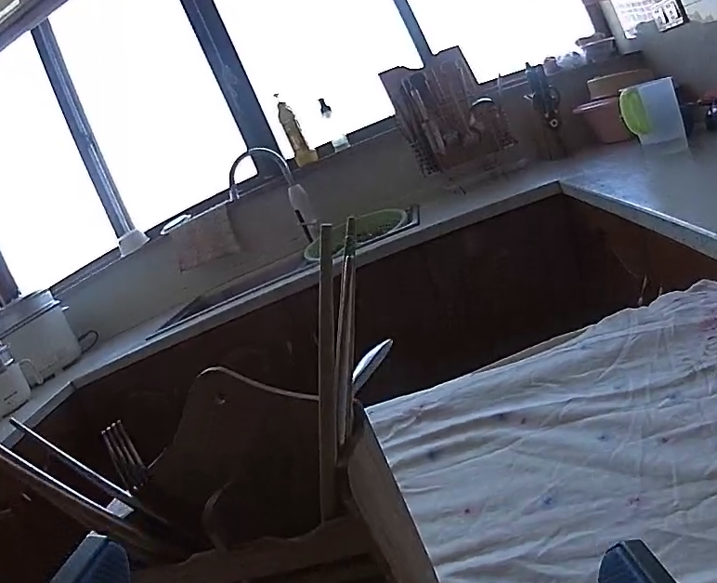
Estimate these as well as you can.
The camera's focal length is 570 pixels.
Point (654, 332) sits 0.5 meters from the camera.
Looking at point (220, 64) and point (690, 217), the one further back is point (220, 64).
Weighing point (424, 108) against point (677, 351) for camera distance, the nearer is point (677, 351).
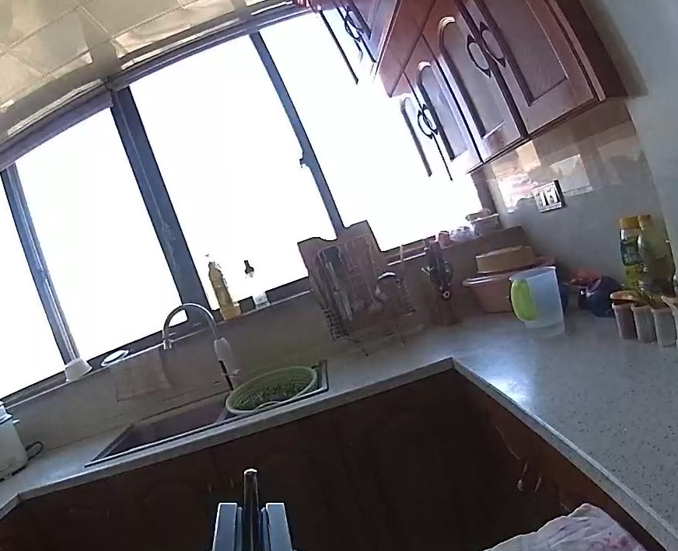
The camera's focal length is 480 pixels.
Point (585, 448) sits 0.6 meters from the camera.
Looking at point (152, 496) and point (279, 189), the one further back is point (279, 189).
Weighing point (645, 509) against point (369, 397) for camera distance, the nearer is point (645, 509).
